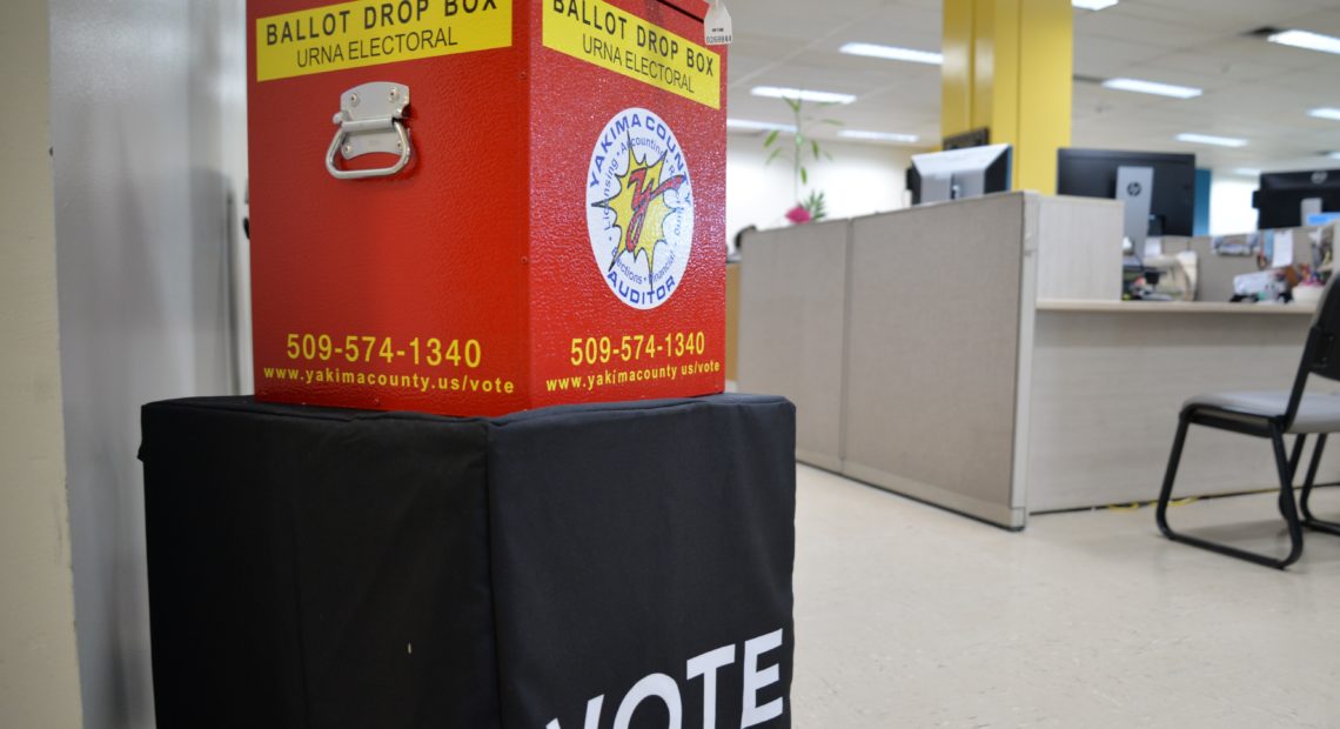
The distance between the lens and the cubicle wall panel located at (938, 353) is 348.1 cm.
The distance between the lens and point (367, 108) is 138.3 cm.
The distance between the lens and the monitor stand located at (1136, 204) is 392.2 cm.
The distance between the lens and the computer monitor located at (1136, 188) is 392.2 cm.
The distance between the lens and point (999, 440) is 324.3 cm.
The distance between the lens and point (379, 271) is 139.8 cm.
